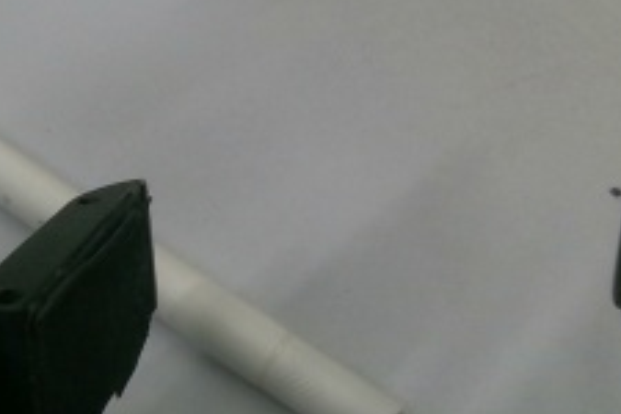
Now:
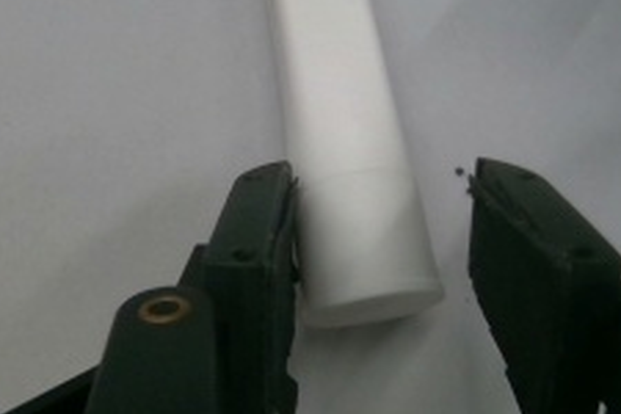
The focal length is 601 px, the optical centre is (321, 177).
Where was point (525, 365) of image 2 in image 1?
on the gripper
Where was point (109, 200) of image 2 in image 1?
out of view
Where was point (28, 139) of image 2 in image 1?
out of view
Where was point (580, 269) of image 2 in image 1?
on the gripper
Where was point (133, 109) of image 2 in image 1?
out of view
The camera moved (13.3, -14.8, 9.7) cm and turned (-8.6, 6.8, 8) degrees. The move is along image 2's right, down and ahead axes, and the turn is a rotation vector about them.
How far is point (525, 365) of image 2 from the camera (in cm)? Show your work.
Same point in image 1: it moves with the camera, so can't triangulate
Estimated depth ≈ 7.7 cm
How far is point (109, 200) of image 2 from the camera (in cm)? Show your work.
Same point in image 1: out of view, so can't triangulate
Estimated depth ≈ 11.8 cm
